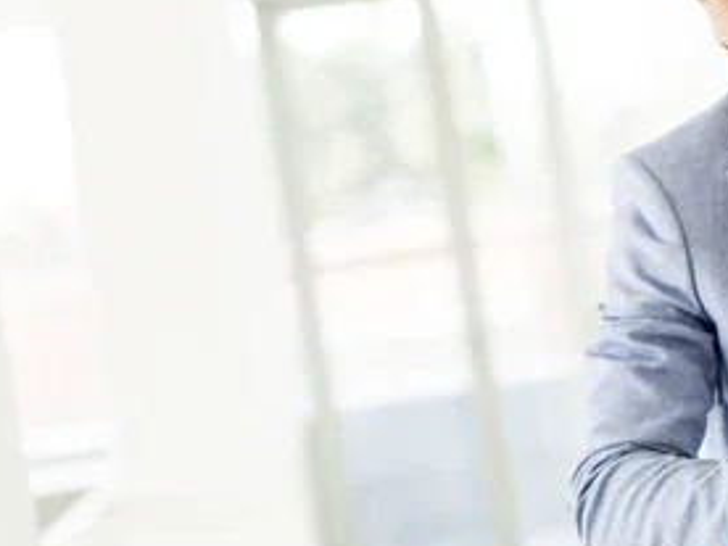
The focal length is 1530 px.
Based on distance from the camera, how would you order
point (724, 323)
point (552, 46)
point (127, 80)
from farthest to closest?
point (552, 46), point (127, 80), point (724, 323)

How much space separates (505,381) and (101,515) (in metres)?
4.07

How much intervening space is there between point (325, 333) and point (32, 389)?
1.76 metres

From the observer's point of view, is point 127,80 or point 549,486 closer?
point 127,80

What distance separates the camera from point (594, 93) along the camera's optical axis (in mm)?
5638

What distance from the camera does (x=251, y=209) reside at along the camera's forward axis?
6225 millimetres

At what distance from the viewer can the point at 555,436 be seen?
25.8 ft

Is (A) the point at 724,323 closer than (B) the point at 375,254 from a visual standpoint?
Yes

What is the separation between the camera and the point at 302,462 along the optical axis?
22.0 feet

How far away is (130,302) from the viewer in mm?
4646

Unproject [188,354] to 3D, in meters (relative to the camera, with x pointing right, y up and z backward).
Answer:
(-0.54, -0.25, -4.77)

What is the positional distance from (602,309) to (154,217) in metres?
3.30

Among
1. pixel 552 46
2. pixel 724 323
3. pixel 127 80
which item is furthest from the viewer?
pixel 552 46

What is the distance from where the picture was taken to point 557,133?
7.29 m

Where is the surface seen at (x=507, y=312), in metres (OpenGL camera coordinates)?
(0.73, -0.20, -7.74)

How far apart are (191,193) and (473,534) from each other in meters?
3.67

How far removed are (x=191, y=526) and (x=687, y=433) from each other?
358cm

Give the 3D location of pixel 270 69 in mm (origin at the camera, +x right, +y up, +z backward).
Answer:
(-465, 1017, -7716)

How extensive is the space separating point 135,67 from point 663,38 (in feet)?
5.27

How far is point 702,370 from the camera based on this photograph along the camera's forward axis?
1.48 metres

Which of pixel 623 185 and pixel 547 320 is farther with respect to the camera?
pixel 547 320

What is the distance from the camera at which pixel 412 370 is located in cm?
779

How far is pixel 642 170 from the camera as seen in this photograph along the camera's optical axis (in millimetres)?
1526
